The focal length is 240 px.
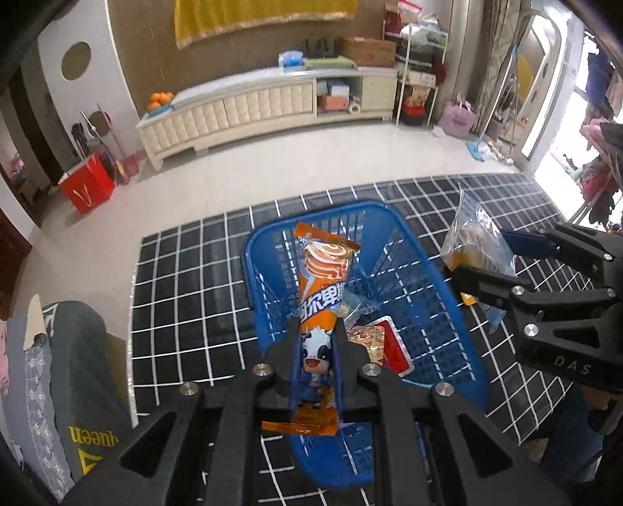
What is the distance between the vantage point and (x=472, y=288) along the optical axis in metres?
0.136

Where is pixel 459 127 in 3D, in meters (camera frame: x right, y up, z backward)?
(1.038, 0.956, -1.277)

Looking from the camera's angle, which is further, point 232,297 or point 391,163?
point 391,163

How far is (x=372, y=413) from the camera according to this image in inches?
2.61

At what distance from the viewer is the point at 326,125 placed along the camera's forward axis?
132.1cm

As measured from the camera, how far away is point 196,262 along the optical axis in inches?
13.87

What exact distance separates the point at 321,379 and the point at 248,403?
48 millimetres

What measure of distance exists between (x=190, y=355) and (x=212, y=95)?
125.9 centimetres

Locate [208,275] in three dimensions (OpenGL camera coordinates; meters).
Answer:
(-0.163, -0.022, -0.339)

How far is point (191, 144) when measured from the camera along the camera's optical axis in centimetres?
114.3

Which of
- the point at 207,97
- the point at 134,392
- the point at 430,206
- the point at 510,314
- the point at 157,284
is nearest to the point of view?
the point at 510,314

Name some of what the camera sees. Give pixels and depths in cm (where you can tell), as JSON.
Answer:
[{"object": "red packet", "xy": [391, 346], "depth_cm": 26.5}, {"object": "orange ice-cream wrapper", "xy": [321, 280], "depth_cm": 11.6}, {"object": "blue basket", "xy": [361, 296]}]

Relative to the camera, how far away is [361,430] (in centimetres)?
22.1

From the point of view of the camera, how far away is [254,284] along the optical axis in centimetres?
19.6

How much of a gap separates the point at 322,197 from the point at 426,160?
1.048m

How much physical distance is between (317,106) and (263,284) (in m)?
1.404

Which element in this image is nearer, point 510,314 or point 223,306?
point 510,314

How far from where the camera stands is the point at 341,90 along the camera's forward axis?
1.152m
